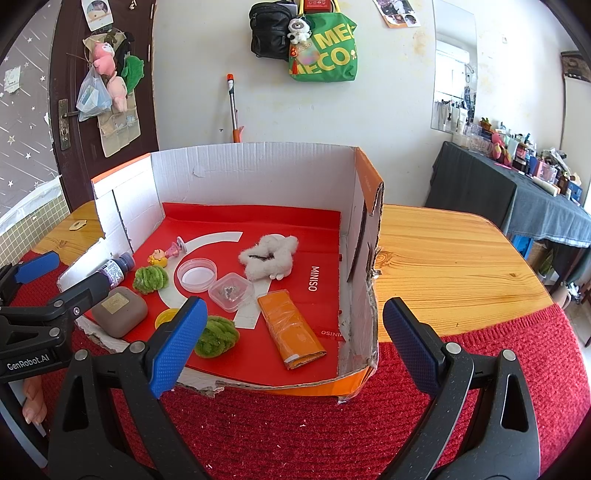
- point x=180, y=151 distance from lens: 9.5in.
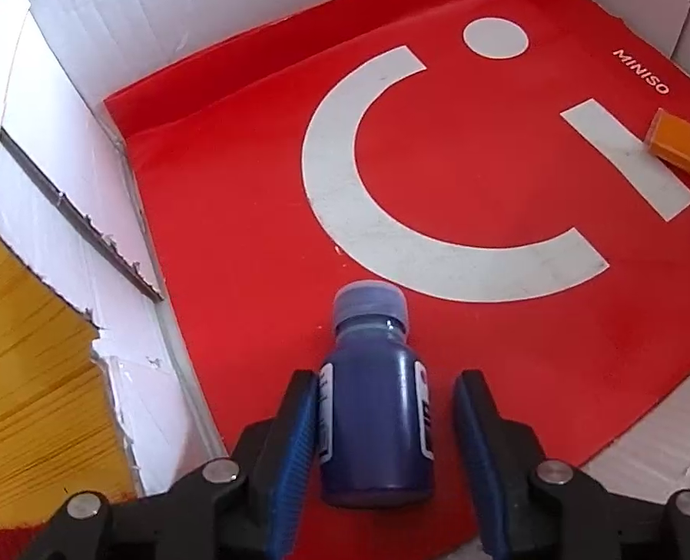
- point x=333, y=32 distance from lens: 8.1in.
